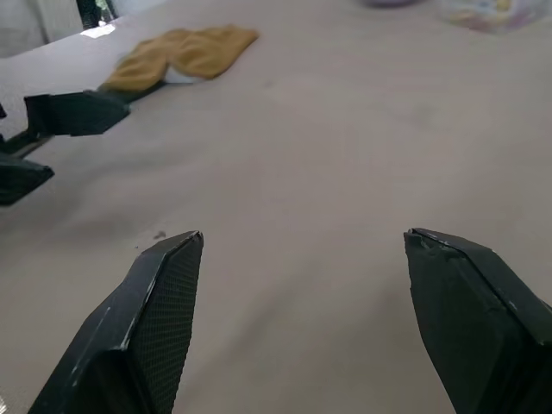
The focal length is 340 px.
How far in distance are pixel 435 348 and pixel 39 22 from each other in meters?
1.239

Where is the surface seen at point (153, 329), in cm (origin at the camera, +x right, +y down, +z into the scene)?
(-2.2, 2.3, 6.3)

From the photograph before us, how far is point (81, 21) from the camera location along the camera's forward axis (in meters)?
0.956

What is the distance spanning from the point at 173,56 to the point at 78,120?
0.218 m

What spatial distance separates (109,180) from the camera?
10.51 inches

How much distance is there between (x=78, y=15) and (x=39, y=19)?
0.105 metres

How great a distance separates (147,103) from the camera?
1.195 feet

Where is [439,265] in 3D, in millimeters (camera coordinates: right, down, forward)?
(39, 14, 78)

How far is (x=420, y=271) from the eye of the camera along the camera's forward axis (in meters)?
0.090

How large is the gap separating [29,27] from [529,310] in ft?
4.134

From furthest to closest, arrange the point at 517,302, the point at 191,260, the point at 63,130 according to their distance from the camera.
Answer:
1. the point at 63,130
2. the point at 191,260
3. the point at 517,302

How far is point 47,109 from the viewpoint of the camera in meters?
0.223

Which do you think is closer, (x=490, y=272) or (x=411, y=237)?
(x=490, y=272)

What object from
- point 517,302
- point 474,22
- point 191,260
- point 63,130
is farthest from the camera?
point 474,22

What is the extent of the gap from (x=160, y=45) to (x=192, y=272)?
1.400 feet

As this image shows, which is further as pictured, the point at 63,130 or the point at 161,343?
the point at 63,130

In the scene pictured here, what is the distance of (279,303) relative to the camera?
0.156m

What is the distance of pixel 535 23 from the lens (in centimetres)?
36.0

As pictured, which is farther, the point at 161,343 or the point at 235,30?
the point at 235,30

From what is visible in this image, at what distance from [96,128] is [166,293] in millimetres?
192

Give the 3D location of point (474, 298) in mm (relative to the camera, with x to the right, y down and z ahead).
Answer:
(39, 18, 64)

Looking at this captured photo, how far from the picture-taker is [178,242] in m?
0.087

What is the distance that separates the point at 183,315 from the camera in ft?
0.265
